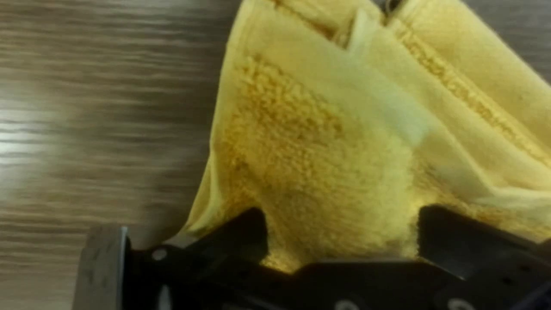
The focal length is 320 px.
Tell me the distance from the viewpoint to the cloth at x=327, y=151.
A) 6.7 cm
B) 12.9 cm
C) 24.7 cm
B
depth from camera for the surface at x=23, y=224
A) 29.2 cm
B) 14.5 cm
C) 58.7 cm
B
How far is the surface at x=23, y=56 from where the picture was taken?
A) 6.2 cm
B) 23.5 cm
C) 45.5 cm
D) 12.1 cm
D
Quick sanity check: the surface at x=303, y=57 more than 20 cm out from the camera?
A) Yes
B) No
B
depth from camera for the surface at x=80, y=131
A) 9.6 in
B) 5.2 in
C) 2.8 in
B
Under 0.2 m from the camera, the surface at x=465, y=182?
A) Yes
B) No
A
